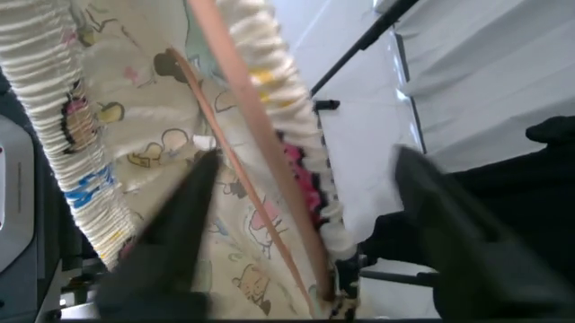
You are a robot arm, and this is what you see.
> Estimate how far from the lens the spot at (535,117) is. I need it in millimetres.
The range from the camera to the spot at (535,117) is 1078 mm.
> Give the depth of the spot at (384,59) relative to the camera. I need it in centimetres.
From where the picture was taken, the spot at (384,59) is about 161.6 cm away.
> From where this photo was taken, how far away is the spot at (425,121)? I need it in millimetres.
The range from the camera to the spot at (425,121) is 1528 mm.
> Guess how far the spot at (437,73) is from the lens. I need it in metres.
Measured from the camera, the spot at (437,73) is 1.417 m away.
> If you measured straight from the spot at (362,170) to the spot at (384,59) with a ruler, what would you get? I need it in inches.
The distance from the spot at (362,170) to the spot at (384,59) is 27.3 in.
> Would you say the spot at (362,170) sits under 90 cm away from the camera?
No.
